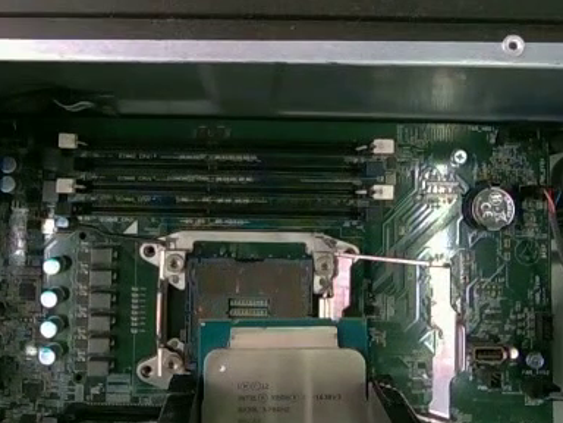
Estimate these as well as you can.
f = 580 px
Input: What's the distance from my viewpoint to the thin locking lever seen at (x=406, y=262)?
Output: 28.0 cm
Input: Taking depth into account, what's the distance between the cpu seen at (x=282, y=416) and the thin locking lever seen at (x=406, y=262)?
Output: 14.3 cm
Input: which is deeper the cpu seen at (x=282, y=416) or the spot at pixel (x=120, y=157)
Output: the spot at pixel (x=120, y=157)
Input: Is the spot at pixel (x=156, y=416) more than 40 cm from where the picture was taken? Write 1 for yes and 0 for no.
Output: 0
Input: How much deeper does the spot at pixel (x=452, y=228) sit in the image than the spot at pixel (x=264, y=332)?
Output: 12.4 cm
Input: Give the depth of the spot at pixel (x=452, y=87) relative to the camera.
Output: 20.9 cm
